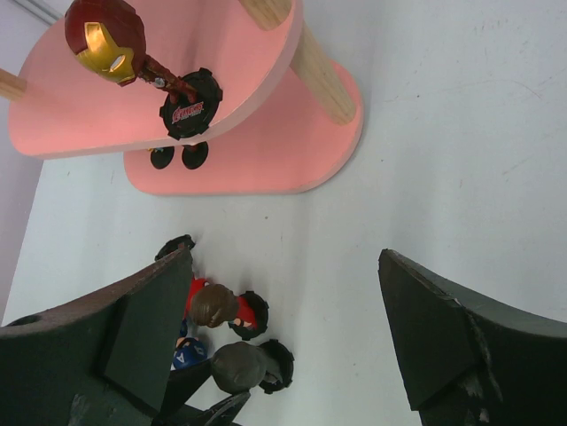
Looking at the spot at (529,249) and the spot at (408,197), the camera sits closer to the spot at (529,249).
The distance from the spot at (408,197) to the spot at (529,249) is 11.9 centimeters.
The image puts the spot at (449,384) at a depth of 8.4 centimeters.
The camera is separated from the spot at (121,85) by 22.1 centimeters.
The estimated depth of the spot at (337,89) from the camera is 33.8 centimeters.
